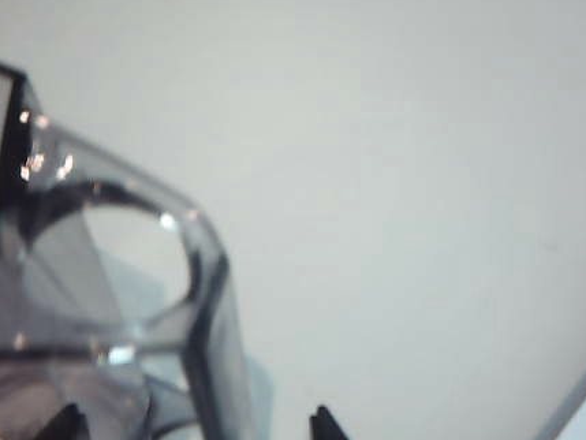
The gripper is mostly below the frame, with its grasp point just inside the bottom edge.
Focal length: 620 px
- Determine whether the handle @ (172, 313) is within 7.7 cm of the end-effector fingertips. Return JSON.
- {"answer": false}
